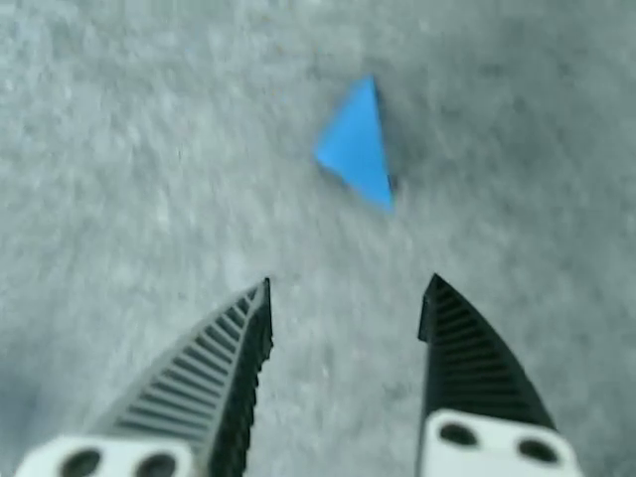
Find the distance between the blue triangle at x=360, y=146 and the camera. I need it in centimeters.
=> 18.2 cm.
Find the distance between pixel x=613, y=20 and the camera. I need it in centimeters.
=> 15.3 cm.
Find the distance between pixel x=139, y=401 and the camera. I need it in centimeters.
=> 8.4 cm.
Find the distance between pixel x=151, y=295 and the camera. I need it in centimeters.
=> 21.0 cm.
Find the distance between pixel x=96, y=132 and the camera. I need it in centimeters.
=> 18.9 cm.
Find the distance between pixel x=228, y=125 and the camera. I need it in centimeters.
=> 18.6 cm.
